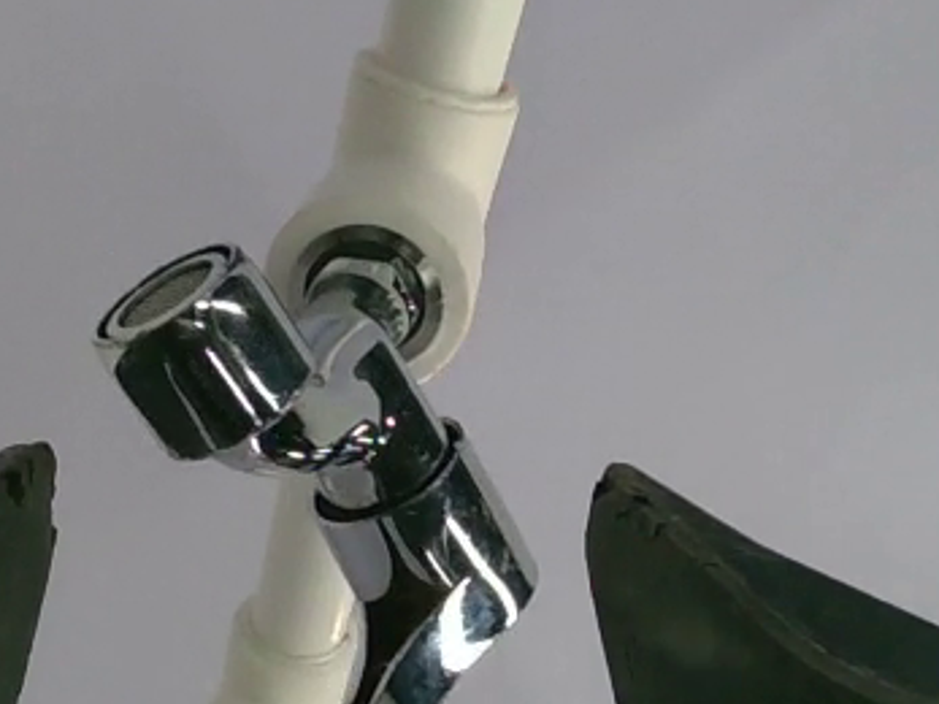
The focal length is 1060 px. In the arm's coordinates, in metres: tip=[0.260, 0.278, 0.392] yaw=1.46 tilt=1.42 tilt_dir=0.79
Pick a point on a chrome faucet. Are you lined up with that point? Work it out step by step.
Chrome faucet: pixel (242, 383)
Where the gripper would land, going straight down: (314, 467)
Error right in the image ≈ 0.010 m, after correcting for the viewing angle (in raw pixels, the point is left of the landing spot)
Error up in the image ≈ 0.023 m
Image right, in the arm's axes = (cos(yaw), sin(yaw)) = (cos(1.46), sin(1.46)) = (0.111, 0.994)
Image up, in the arm's axes = (-sin(yaw), cos(yaw)) = (-0.994, 0.111)
Move = error right · image right + error up · image up = 0.010 · (0.111, 0.994) + 0.023 · (-0.994, 0.111) = (-0.022, 0.012) m
Target = tip + move = (0.260, 0.278) + (-0.022, 0.012) = (0.238, 0.290) m
Length of the move = √((-0.022)² + 0.012²) = 0.025 m
Lined up (within 0.02 m)? 0.025 ≥ 0.02, so no
